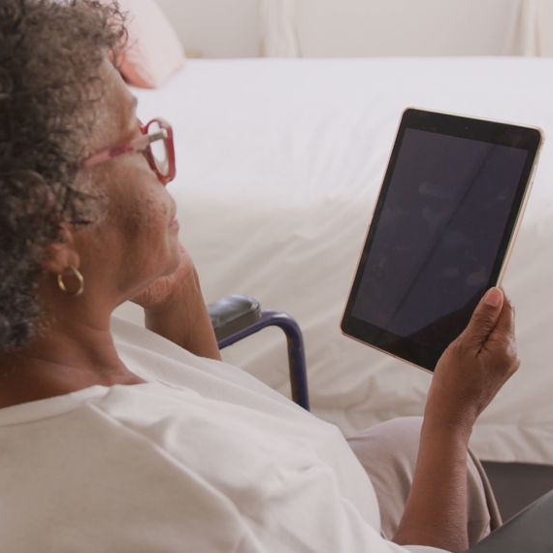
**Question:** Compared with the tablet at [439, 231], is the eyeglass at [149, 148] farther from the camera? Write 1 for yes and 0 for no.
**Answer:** 0

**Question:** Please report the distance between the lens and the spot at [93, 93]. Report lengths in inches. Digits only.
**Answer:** 41.3

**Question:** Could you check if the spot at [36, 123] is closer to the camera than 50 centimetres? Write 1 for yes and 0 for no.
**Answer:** 0

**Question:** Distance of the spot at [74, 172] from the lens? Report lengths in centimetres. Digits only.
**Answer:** 103.0

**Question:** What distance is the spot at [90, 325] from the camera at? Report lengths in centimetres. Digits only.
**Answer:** 109.7

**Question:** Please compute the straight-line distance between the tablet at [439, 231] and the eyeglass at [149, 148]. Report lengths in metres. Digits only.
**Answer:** 0.363

